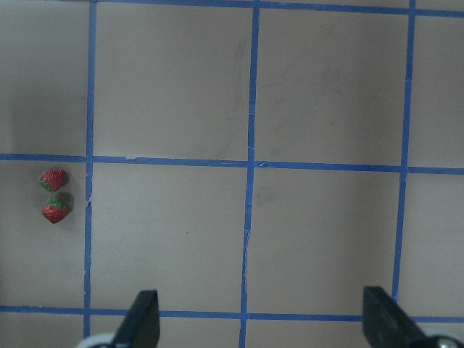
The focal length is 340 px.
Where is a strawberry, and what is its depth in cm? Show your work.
Pixel: (52, 179)
Endpoints: (43, 186), (64, 170)
Size in pixels = √((64 − 43)² + (186 − 170)²) = 26 px
Real size ≈ 3.7 cm
Distance from the camera = focal length × real size ÷ size in pixels = 340 × 3.7 ÷ 26 = 48.4 cm
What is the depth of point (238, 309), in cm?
52.4
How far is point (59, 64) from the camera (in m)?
0.497
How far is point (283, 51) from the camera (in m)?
0.503
